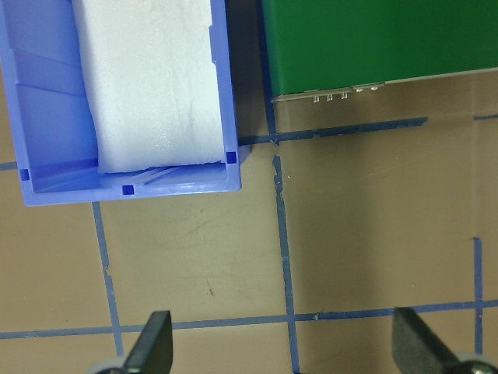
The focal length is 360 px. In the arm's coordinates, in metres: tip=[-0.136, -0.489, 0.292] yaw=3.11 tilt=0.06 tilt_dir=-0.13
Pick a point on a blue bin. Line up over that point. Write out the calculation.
Blue bin: at (49, 111)
Going straight down, the gripper lands at: (276, 208)
Offset right in the picture ≈ -0.223 m
Offset up in the picture ≈ 0.117 m
Picture right, in the arm's axes = (cos(yaw), sin(yaw)) = (cos(3.11), sin(3.11)) = (-1.000, 0.032)
Picture up, in the arm's axes = (-sin(yaw), cos(yaw)) = (-0.032, -1.000)
Move = offset right × picture right + offset up × picture up = -0.223 × (-1.000, 0.032) + 0.117 × (-0.032, -1.000) = (0.219, -0.124) m
Target = tip + move = (-0.136, -0.489) + (0.219, -0.124) = (0.083, -0.613) m
Distance to move = √(0.219² + (-0.124)²) = 0.252 m
Lined up before moving (within 0.02 m)? 0.252 ≥ 0.02, so no
